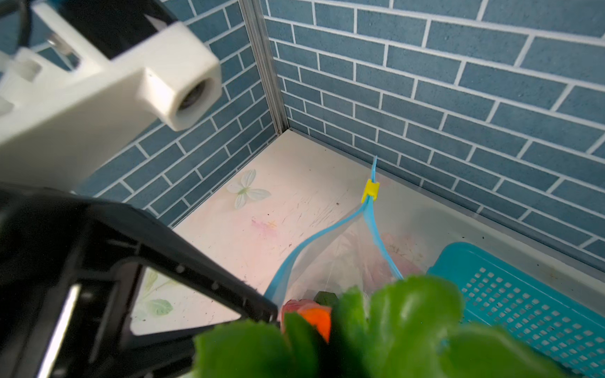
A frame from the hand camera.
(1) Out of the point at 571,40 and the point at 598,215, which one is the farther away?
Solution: The point at 598,215
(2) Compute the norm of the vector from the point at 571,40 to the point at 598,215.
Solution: 10.1in
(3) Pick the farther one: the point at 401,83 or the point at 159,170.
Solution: The point at 159,170
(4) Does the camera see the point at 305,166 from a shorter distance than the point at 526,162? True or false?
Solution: False
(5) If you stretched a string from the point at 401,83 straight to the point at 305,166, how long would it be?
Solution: 11.1in
